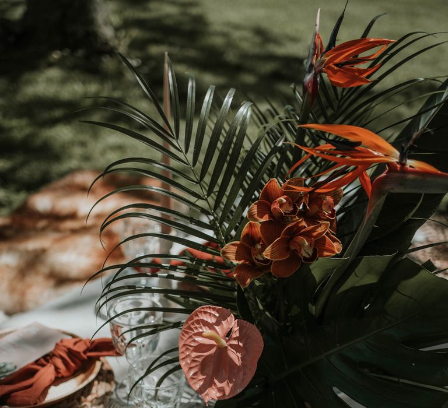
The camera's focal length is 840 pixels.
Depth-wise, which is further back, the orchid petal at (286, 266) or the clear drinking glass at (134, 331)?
The clear drinking glass.
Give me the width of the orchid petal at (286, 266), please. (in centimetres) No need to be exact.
Approximately 2 centimetres.
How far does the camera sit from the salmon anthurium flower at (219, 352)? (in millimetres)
Approximately 926 millimetres.
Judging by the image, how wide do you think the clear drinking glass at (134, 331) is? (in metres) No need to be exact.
Approximately 0.07 metres.
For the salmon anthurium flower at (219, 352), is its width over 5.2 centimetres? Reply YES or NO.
YES.
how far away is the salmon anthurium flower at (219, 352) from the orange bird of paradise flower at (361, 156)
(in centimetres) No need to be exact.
Approximately 27 centimetres.
